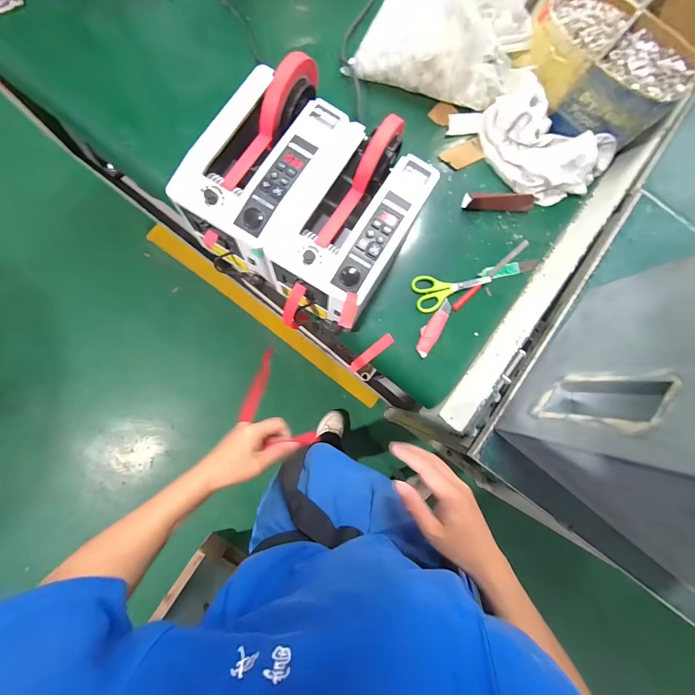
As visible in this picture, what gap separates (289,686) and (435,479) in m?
0.20

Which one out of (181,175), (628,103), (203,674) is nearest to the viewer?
(203,674)

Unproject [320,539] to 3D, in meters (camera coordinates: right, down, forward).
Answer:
(-0.029, 0.208, 0.352)

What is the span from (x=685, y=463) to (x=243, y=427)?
40.8 cm

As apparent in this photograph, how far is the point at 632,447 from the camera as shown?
30.0cm

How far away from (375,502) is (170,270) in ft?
4.08

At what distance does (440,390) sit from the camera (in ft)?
1.71

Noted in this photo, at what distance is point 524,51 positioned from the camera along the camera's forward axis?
1.730 feet

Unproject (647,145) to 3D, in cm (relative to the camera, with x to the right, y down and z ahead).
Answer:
(56.4, -38.0, 61.3)

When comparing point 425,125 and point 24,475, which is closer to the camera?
point 425,125

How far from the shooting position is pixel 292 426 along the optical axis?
122.1 centimetres

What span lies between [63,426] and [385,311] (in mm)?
1326

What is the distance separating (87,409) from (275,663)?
1.43 meters

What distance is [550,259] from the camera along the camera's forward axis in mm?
562

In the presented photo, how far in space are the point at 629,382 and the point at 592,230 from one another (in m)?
0.35

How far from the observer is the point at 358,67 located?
56.3 cm

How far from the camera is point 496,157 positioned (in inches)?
22.30

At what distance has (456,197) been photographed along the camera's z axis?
0.57 meters

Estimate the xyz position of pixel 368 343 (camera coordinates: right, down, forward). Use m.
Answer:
(0.033, -0.006, 0.525)

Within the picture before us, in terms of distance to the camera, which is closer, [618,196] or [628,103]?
[628,103]

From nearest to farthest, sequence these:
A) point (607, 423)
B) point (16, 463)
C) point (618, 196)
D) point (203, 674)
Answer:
point (203, 674) < point (607, 423) < point (618, 196) < point (16, 463)

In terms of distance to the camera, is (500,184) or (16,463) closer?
(500,184)

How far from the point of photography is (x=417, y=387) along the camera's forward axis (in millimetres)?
533
